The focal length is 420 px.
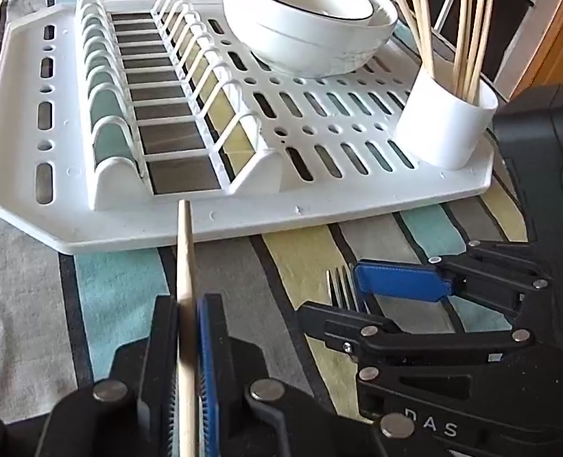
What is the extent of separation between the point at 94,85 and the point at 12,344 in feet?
0.547

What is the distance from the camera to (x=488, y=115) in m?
0.280

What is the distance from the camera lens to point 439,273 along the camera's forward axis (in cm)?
20.0

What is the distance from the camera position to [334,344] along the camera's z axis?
0.185m

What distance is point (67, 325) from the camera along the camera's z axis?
17.2 cm

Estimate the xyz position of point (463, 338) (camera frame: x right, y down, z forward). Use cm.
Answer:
(7.0, 4.1, 14.5)

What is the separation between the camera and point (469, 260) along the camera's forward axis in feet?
0.667

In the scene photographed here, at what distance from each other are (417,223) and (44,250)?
23.4 centimetres

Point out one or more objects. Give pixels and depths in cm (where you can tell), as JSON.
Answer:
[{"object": "fork", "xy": [341, 286], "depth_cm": 22.9}, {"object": "white drying rack", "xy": [53, 110], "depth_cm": 24.1}, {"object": "thin wooden chopstick", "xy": [187, 385]}]

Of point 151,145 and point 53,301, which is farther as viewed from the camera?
point 151,145

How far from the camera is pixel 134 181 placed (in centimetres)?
20.0

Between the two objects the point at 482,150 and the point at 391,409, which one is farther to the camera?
the point at 482,150

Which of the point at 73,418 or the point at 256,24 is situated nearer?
the point at 73,418

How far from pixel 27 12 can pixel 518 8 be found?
211.6cm

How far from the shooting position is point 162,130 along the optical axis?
26.2cm

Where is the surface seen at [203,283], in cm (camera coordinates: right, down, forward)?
(-3.9, 2.8, 20.8)

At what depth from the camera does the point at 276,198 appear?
9.73 inches

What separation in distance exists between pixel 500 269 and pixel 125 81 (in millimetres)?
273
